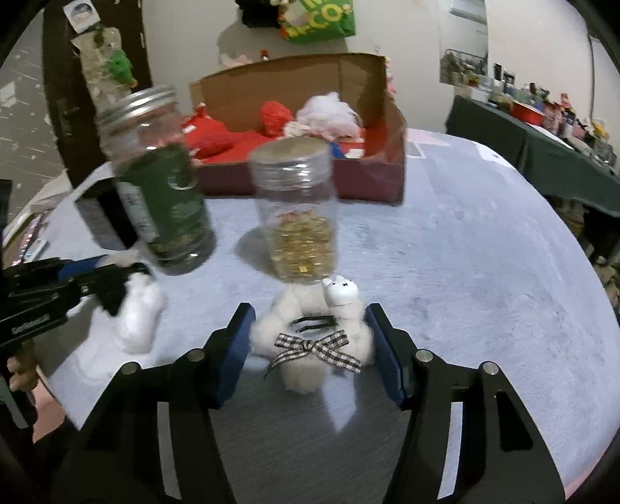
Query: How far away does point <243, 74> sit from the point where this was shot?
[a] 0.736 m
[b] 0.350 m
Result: [b]
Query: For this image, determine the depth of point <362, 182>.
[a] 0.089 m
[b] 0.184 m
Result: [b]
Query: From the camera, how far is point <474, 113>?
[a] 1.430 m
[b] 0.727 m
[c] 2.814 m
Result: [b]
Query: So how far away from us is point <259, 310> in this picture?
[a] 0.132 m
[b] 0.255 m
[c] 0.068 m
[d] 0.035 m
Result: [a]
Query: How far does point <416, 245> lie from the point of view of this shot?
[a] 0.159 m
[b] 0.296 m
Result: [a]
